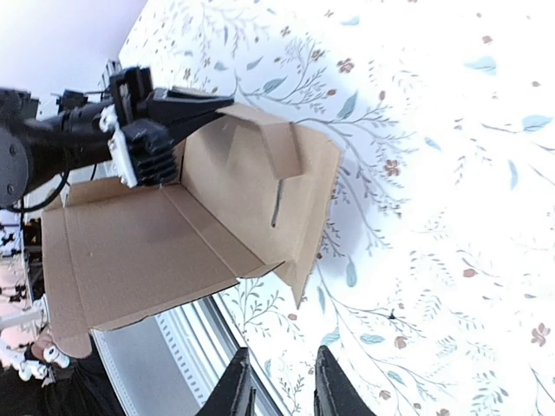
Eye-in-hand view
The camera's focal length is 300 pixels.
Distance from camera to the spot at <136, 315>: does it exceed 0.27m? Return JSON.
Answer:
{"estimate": false}
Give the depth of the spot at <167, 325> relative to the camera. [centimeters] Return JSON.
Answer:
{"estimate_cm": 41.1}
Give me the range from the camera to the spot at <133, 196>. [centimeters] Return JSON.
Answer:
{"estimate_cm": 32.3}
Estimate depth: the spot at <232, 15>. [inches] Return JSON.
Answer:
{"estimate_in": 13.4}
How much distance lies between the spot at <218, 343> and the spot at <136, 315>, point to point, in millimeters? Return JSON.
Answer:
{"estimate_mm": 191}
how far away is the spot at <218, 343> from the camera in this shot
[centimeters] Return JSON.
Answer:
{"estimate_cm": 34.5}
